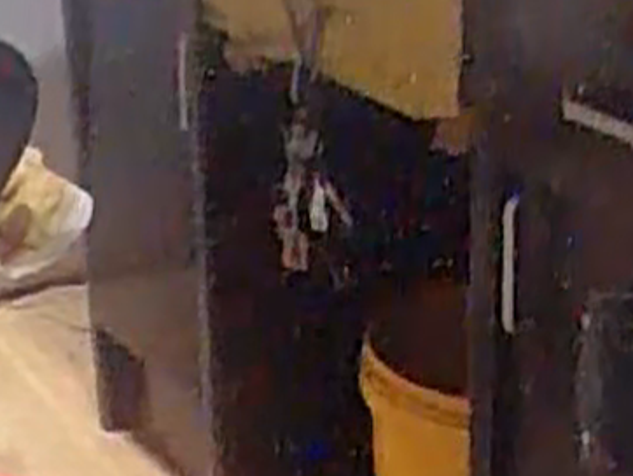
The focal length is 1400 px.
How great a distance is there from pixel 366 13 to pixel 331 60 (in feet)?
0.157

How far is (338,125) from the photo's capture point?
111.7 cm

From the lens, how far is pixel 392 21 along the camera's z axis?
0.986m

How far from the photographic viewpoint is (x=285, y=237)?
3.854 feet

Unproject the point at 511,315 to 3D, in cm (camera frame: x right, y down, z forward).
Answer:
(13.1, 5.2, 93.6)

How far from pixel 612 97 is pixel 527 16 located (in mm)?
79

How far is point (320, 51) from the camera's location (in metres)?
1.062

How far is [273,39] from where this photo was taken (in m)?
1.188

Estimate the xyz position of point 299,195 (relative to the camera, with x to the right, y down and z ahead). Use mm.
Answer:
(-14, -36, 1192)

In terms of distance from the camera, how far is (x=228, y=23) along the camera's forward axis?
1.261 metres

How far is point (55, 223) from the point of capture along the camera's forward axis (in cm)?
115.0

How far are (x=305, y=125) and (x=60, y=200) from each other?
0.210m

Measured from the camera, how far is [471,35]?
915 mm

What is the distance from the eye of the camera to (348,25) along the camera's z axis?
1.033 meters

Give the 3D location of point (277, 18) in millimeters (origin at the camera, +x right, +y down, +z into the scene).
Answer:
(-32, -180, 1154)

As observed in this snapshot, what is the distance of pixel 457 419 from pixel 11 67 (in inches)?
18.25
